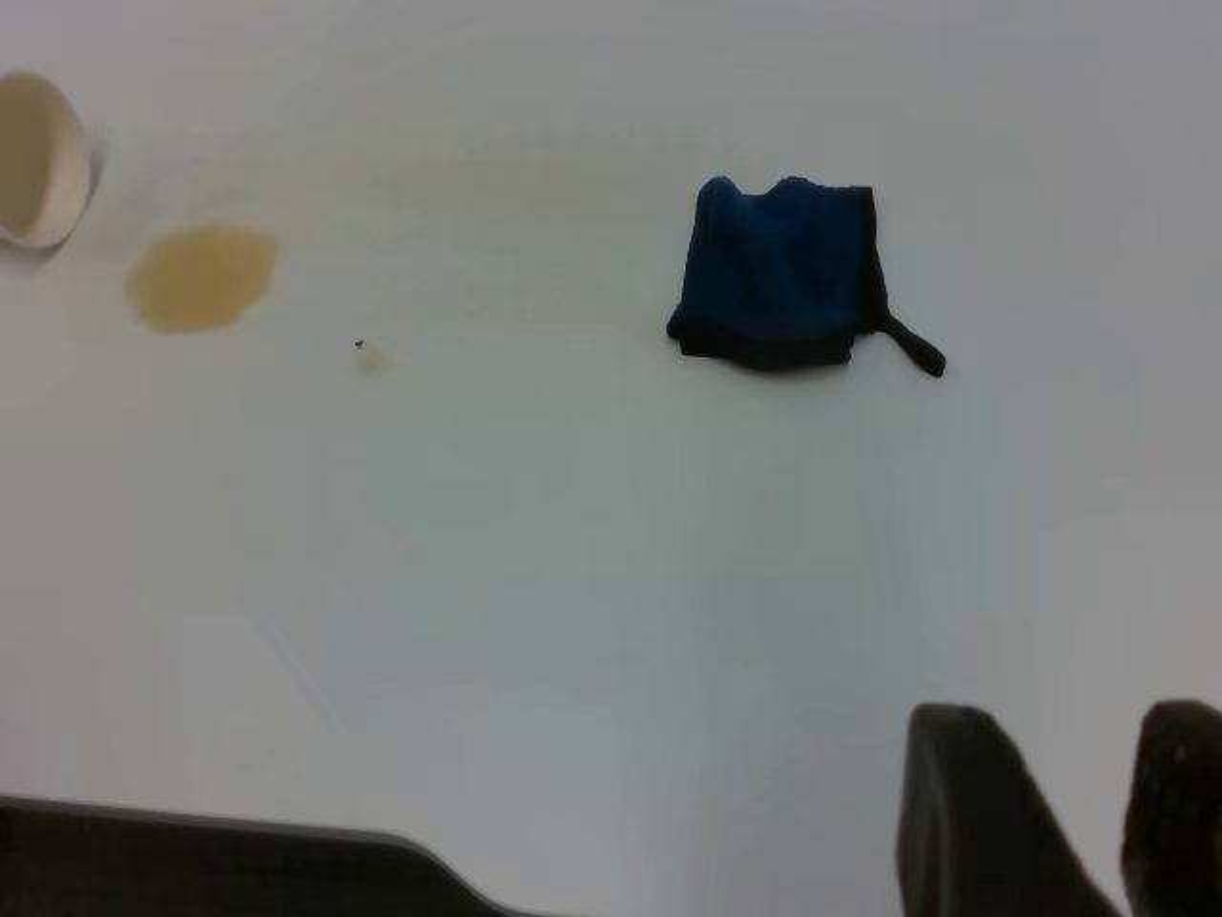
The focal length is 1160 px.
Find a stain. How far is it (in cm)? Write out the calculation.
Pixel: (201, 276)
Endpoints: (126, 278), (270, 278)
Apparent span = 270 - 126 = 144 px
True span ≈ 7.6 cm
Distance = focal length × true span / apparent span = 1160 × 7.6 / 144 = 61.2 cm
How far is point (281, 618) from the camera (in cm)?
51.4
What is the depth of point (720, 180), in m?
0.638
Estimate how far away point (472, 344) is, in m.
0.597
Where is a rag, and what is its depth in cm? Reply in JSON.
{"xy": [779, 274], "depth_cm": 59.7}
